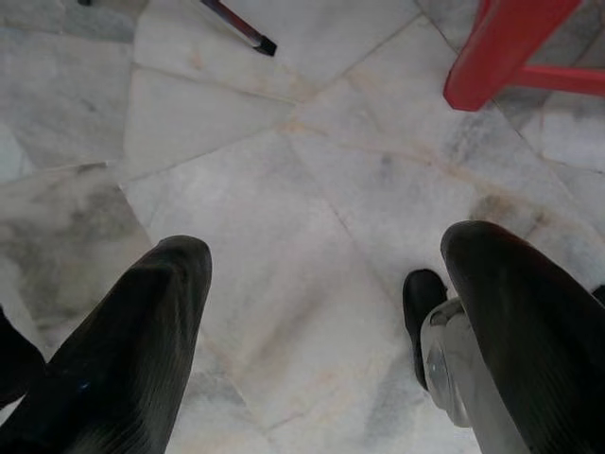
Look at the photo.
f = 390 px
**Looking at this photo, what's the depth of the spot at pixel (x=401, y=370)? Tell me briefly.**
63.6cm, roughly.

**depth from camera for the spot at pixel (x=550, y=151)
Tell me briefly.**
It's 61.6cm away.

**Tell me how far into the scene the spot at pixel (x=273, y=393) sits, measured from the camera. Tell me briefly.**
It's roughly 66.7cm from the lens.

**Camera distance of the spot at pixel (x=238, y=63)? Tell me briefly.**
That's 70.3cm.

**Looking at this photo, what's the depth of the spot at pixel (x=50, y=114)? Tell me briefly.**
Approximately 77.5cm.

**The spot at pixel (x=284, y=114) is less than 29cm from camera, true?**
No.

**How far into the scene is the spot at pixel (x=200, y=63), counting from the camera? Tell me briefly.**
Estimated at 71.5cm.

